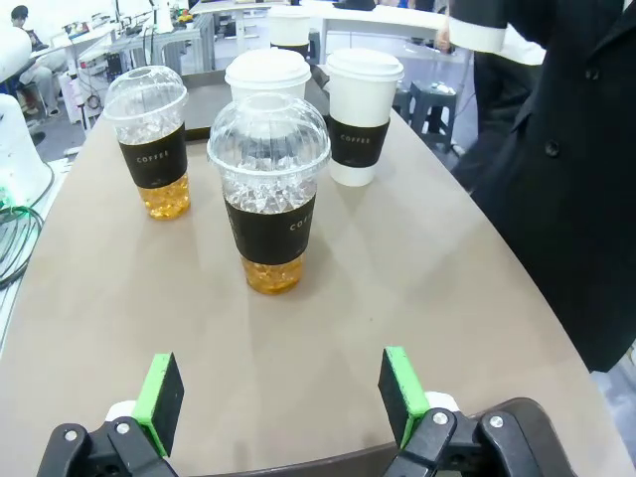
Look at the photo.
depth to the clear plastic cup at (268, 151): 8.9 inches
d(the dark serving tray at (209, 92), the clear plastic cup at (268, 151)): 22.2 inches
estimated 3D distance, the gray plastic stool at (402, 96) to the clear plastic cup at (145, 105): 79.4 inches
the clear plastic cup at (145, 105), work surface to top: 6.9 inches
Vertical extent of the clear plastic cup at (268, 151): 7.0 inches
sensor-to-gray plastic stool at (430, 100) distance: 81.9 inches
